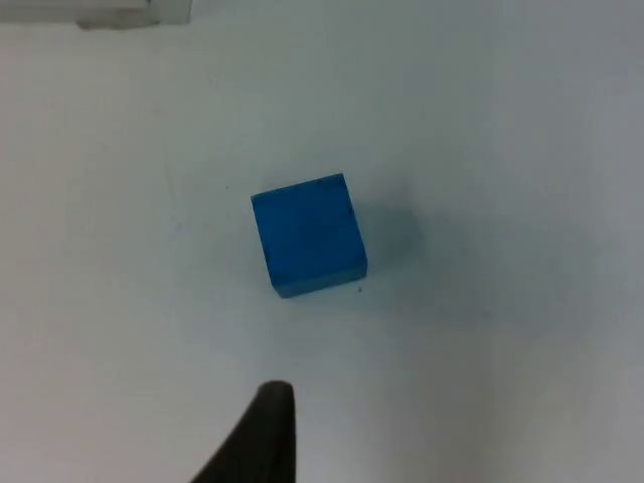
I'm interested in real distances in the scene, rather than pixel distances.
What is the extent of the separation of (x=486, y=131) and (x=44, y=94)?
269 millimetres

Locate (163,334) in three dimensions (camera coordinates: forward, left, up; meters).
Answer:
(0.346, 0.088, -0.042)

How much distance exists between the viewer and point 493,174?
35.4cm

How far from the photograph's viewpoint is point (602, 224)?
0.344 m

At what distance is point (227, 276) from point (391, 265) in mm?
94

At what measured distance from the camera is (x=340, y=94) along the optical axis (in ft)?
1.214

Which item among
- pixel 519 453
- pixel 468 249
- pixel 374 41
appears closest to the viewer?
pixel 519 453

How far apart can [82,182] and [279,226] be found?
0.141 metres

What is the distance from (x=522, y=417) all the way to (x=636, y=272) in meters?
0.101

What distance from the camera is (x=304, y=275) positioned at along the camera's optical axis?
299 mm

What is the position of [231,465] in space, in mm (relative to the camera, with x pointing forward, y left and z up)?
(85, 12, -28)

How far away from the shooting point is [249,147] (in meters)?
0.367

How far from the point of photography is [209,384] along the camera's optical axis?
13.31 inches

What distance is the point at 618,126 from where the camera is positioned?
13.99 inches

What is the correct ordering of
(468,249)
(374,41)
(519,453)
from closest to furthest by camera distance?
1. (519,453)
2. (468,249)
3. (374,41)

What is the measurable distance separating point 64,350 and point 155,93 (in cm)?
16.2

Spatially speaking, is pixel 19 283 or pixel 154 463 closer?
pixel 154 463

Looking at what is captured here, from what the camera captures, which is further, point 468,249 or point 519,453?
point 468,249

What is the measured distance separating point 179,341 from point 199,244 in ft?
0.187

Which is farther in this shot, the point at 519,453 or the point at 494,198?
the point at 494,198

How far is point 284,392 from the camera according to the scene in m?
0.111

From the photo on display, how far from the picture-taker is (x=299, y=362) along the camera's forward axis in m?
0.338

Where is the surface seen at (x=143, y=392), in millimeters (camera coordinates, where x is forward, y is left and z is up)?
(339, 98, -74)
